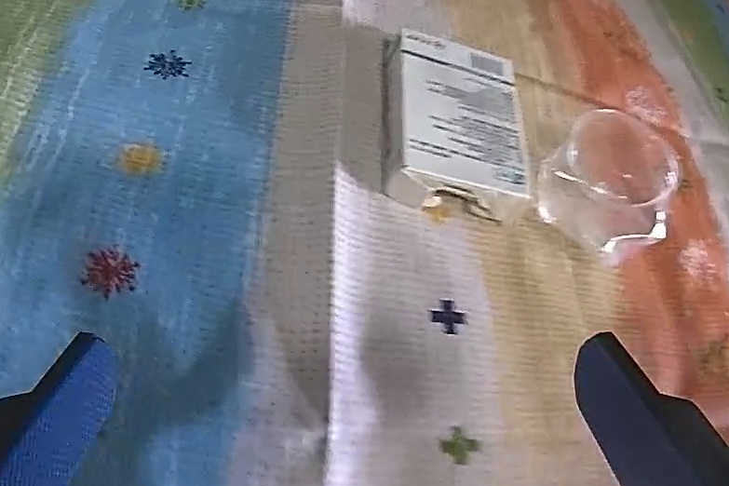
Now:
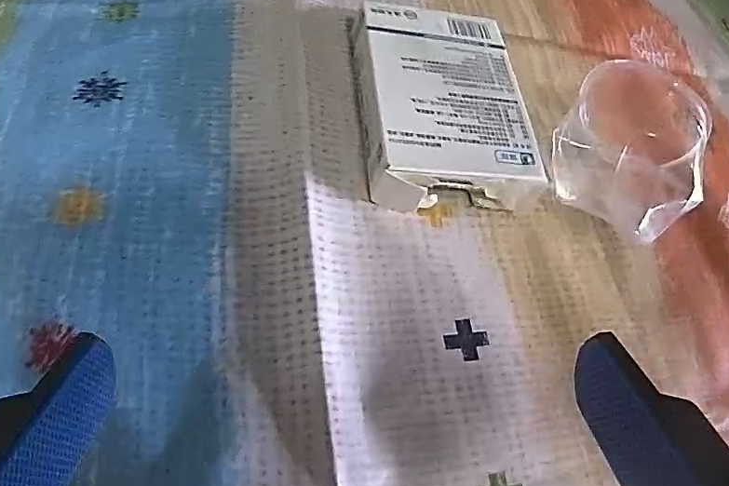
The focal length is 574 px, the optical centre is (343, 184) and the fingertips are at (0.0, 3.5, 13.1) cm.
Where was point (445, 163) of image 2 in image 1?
[452, 172]
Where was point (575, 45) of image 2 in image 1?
[576, 91]
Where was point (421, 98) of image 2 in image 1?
[439, 116]
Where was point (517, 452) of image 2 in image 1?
[476, 413]
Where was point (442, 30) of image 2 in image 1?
[464, 62]
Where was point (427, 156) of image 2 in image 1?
[438, 164]
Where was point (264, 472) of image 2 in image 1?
[273, 393]
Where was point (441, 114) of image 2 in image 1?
[454, 132]
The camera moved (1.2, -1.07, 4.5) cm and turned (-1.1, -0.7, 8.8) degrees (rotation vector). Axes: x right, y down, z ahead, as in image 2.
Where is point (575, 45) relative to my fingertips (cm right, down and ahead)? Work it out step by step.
Same point in image 1: (576, 91)
Lens distortion: too large to triangulate
Depth by eye ≈ 32.3 cm
Right of the camera ≈ 14.2 cm
Down from the camera ≈ -8.5 cm
From the fingertips = (right, down, depth) - fingertips = (14.2, -8.5, 32.3) - (0.0, 3.5, 13.1) = (14.2, -12.0, 19.2) cm
Would closing now pinch that exact spot? no
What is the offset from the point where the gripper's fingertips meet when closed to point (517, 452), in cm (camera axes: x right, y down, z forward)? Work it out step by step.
Same point in image 1: (476, 413)
Lens distortion: too large to triangulate
Depth by eye ≈ 17.2 cm
Right of the camera ≈ 5.8 cm
Down from the camera ≈ 9.0 cm
From the fingertips = (right, down, depth) - fingertips = (5.8, 9.0, 17.2) - (0.0, 3.5, 13.1) = (5.8, 5.5, 4.1) cm
Would closing now pinch that exact spot? no
